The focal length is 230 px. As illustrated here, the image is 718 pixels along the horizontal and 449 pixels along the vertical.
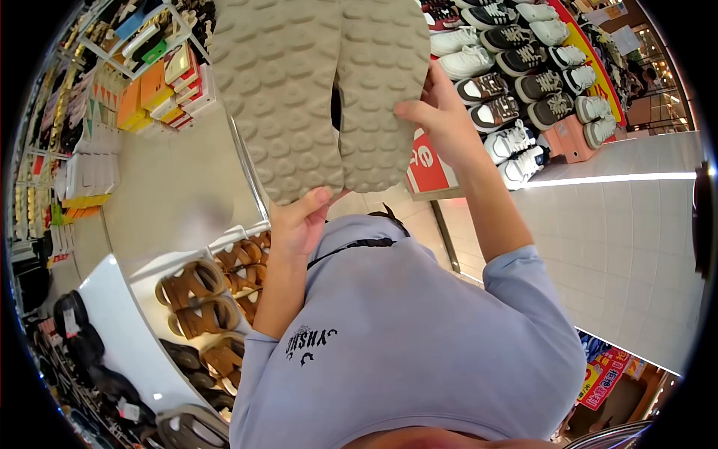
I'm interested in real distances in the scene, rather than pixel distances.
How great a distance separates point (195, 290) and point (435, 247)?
1541 mm

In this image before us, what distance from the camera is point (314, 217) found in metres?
0.297

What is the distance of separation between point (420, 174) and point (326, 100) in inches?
42.59

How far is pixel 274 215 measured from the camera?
264mm

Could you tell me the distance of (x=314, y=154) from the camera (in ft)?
0.705

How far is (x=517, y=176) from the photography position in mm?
623

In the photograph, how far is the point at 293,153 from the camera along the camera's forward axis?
20.8cm

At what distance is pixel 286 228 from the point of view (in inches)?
10.17

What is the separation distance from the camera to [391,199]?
1501mm

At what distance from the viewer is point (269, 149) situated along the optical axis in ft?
0.651

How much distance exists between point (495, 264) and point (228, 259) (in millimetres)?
865

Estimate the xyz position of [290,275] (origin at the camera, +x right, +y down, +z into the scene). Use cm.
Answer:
(-9.4, 7.3, 29.4)

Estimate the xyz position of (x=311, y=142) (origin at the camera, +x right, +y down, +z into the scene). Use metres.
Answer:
(-0.046, -0.073, 0.204)

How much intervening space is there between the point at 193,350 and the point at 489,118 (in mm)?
1233

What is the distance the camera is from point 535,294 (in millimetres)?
205

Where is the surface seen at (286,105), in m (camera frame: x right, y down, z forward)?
(-0.063, -0.097, 0.171)
